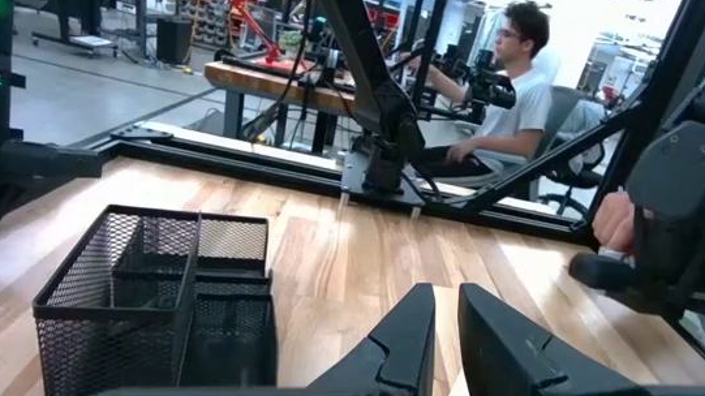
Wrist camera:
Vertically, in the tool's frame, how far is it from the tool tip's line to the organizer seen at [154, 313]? Down 5 cm.
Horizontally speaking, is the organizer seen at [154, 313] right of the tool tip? No.
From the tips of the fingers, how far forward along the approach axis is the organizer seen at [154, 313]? Approx. 8 cm.
